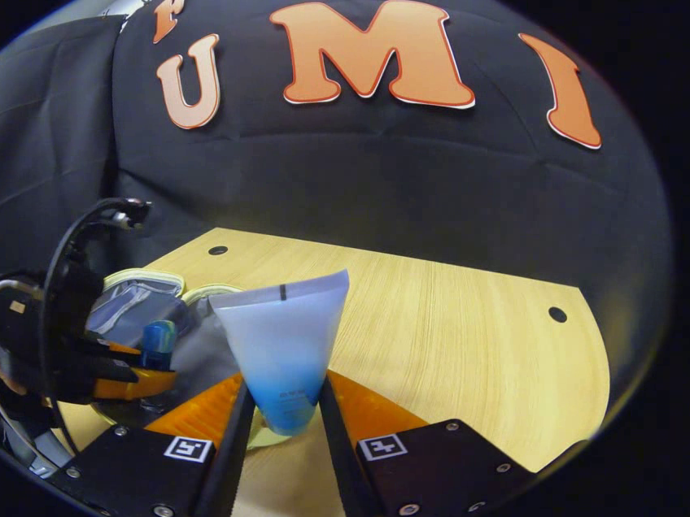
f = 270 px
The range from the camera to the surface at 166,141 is 56 cm.
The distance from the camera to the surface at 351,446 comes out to 7 cm.
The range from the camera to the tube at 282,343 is 9 cm.
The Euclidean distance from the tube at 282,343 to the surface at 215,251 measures 62 cm.
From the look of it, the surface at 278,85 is 41 cm from the camera.
